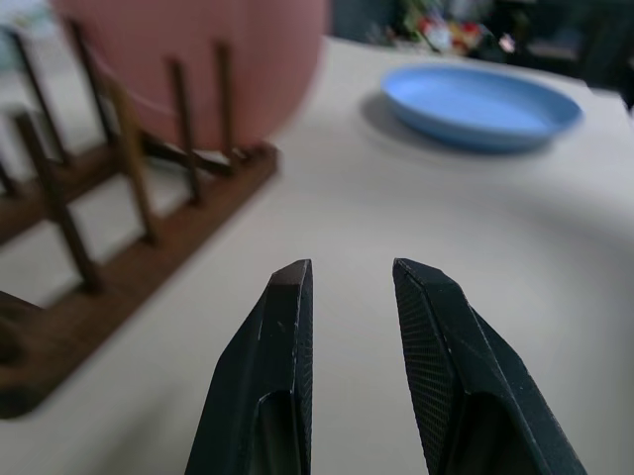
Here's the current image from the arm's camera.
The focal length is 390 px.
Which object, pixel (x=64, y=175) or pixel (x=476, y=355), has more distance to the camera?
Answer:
pixel (x=64, y=175)
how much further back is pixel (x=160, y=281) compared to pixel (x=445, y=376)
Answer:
136 mm
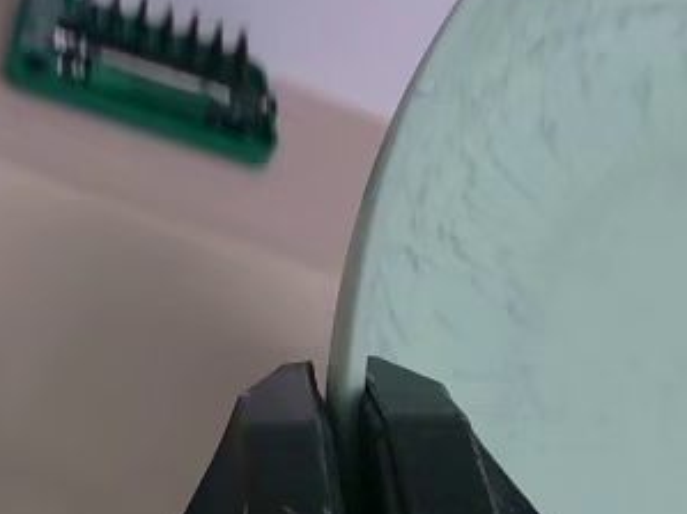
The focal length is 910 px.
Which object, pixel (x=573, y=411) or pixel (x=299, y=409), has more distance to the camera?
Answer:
pixel (x=573, y=411)
